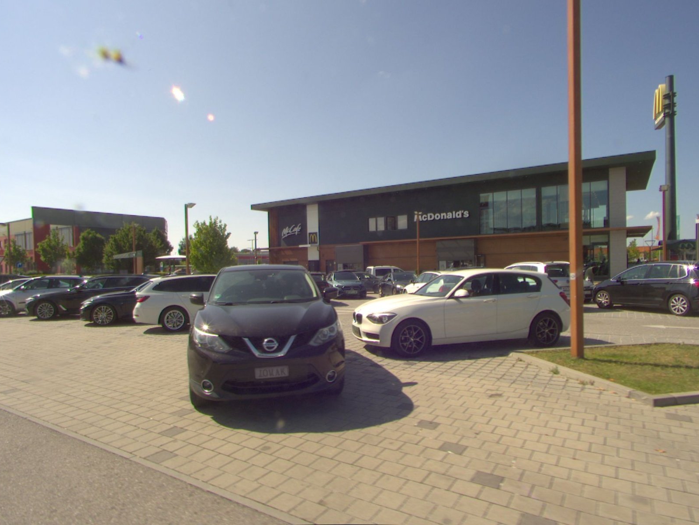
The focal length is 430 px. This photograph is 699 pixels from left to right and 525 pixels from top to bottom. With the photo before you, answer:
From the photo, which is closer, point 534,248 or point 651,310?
point 651,310

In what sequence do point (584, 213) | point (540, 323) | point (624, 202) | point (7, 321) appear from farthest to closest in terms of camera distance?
point (624, 202)
point (7, 321)
point (540, 323)
point (584, 213)

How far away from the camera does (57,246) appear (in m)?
63.7

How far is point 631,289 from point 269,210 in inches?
1776

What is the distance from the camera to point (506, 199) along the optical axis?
39058 mm

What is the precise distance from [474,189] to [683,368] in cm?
3592

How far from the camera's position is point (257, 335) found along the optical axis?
14.3 ft

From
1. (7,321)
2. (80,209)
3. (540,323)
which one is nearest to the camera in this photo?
(540,323)

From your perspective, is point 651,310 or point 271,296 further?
point 651,310

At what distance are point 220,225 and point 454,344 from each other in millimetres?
25122

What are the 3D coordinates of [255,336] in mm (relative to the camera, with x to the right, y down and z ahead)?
(-962, 722, 4354)

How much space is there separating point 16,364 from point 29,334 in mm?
4320

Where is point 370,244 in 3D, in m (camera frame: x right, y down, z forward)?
(2.24, -1.81, 46.33)

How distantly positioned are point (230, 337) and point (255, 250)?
4720 centimetres

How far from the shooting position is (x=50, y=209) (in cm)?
7063

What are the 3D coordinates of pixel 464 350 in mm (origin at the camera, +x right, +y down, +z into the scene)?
(2128, 1565, 7972)

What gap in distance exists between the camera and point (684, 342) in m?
8.49

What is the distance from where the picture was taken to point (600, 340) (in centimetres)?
881

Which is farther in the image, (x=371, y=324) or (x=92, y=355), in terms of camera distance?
(x=92, y=355)

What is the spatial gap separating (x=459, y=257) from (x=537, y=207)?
25.4 feet

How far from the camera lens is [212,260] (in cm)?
2862

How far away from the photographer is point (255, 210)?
53.6 meters

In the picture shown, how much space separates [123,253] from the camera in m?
35.6
